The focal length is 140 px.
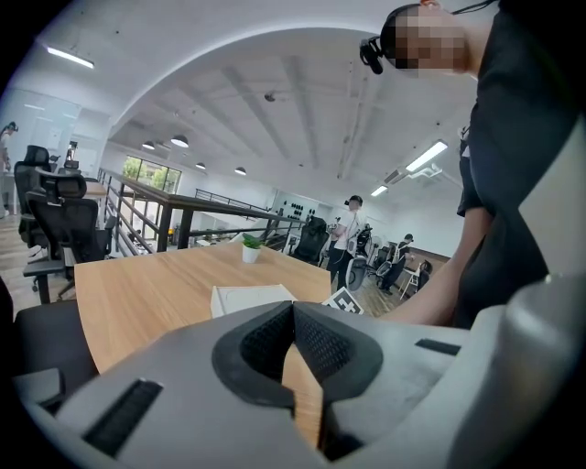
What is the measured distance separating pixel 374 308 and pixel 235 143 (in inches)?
283.12

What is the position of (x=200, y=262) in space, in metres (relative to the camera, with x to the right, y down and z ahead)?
(-0.450, 0.128, 0.596)

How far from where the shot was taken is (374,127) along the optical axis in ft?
7.68

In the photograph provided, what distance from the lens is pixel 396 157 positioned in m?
2.84

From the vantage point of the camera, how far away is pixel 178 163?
4947 mm

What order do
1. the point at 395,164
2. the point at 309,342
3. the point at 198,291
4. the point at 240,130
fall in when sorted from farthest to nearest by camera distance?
the point at 240,130 → the point at 395,164 → the point at 198,291 → the point at 309,342

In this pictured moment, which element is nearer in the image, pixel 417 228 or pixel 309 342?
pixel 309 342

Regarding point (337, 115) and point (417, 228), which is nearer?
point (337, 115)

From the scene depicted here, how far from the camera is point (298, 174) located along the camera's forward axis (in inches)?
221.62

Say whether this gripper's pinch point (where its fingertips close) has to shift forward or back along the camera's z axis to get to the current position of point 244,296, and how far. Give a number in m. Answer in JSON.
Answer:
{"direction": "forward", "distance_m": 0.274}

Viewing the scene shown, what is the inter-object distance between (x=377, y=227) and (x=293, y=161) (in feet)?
14.74

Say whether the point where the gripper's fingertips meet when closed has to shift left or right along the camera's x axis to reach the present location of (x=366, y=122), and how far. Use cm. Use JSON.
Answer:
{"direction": "right", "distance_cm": 149.0}

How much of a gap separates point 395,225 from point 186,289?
6.17m

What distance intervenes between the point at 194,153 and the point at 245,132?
10.993 ft

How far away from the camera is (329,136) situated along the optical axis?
3360 millimetres

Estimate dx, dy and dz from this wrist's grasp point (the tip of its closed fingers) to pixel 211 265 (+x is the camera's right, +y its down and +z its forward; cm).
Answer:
(-41.0, 8.8, 50.2)

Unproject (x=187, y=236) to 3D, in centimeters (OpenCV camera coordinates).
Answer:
(-71.4, 0.3, 79.9)

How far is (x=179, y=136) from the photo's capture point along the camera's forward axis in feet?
8.29

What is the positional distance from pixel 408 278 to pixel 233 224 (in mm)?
6035

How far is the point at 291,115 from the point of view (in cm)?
302.0

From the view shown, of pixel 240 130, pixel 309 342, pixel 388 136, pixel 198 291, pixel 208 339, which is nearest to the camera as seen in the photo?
pixel 208 339

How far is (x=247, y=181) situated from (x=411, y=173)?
238.34 inches

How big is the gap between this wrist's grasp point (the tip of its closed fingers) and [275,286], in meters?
0.41

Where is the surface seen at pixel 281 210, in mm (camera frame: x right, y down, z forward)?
(-503, -1116, 5829)

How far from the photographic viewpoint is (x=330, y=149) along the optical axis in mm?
3966

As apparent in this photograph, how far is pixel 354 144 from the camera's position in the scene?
3012 millimetres

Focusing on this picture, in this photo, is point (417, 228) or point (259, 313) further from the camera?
point (417, 228)
